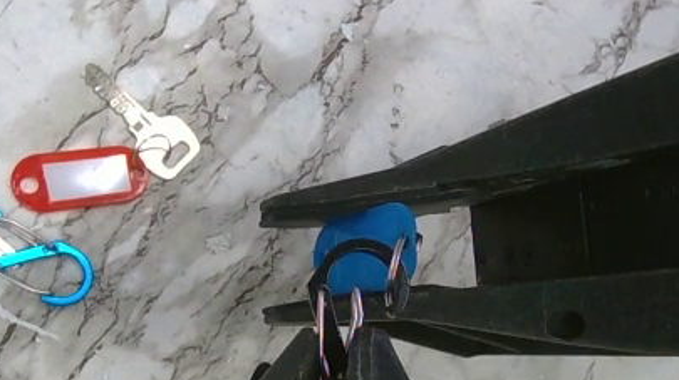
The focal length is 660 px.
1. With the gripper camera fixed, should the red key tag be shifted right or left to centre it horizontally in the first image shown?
right
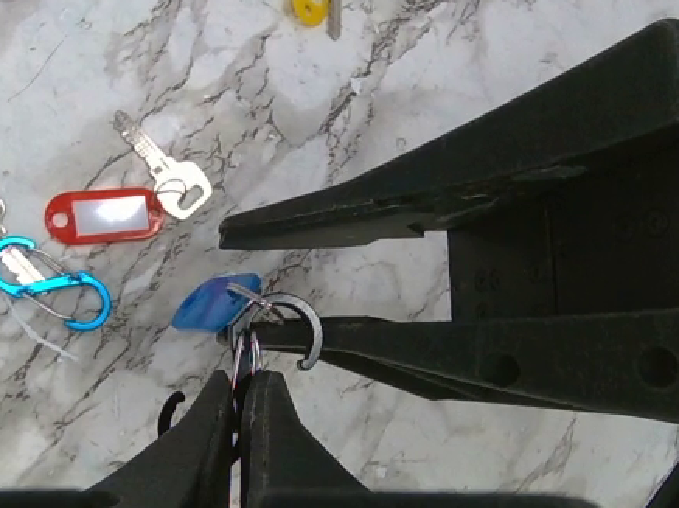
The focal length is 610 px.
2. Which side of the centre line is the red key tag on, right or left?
left
